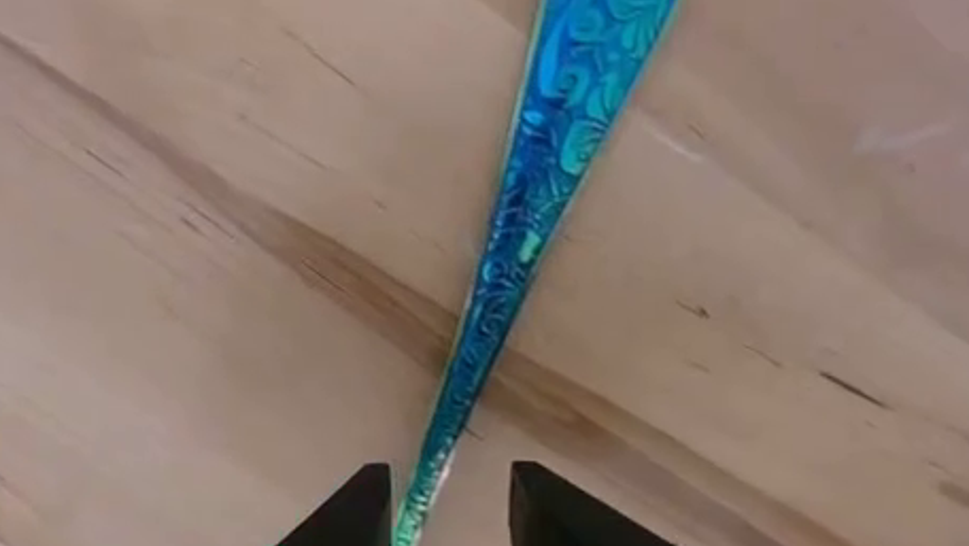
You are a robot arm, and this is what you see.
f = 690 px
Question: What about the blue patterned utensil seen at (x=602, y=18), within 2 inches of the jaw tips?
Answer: No.

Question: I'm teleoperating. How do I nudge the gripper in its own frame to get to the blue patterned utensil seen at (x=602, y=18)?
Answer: 0.8 inches to the right, then 2.7 inches up, then 0.7 inches forward.

